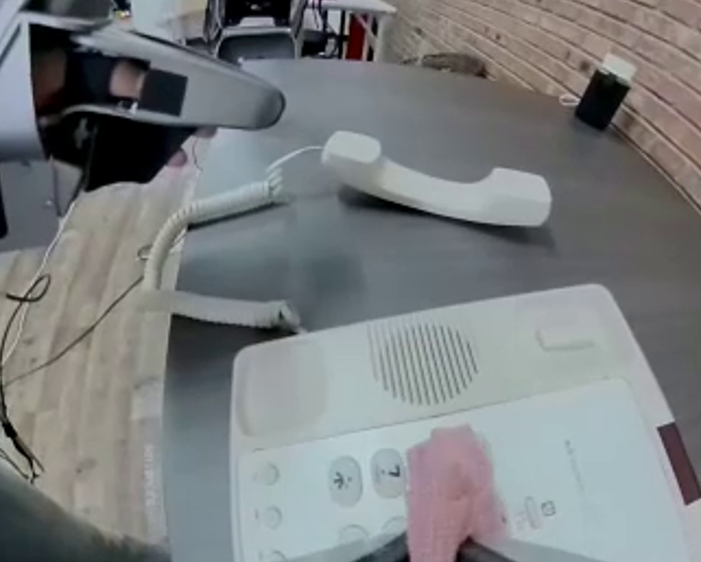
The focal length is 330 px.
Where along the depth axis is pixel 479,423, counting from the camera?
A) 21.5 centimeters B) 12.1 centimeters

B

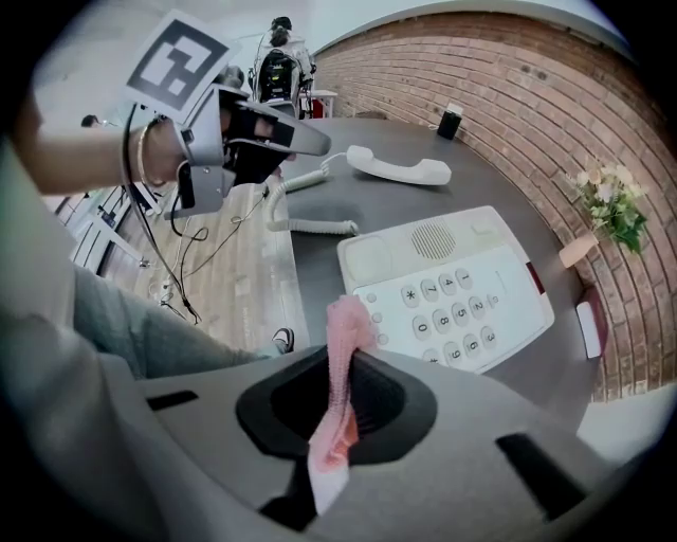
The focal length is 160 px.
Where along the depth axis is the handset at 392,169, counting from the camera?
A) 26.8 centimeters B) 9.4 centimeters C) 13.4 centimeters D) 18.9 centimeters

A

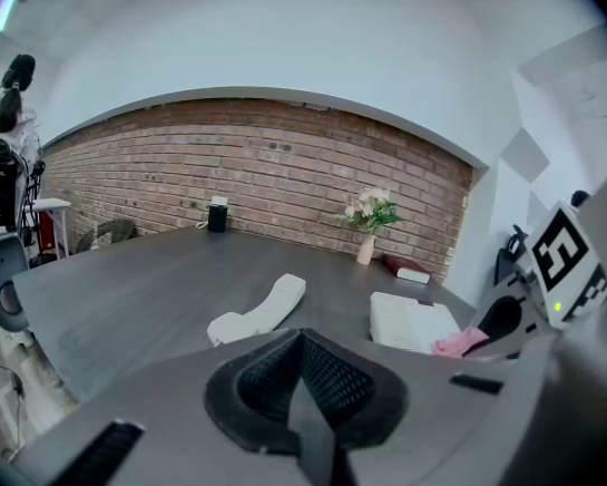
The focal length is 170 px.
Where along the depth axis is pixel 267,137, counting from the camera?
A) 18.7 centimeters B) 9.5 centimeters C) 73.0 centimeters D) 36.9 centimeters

C

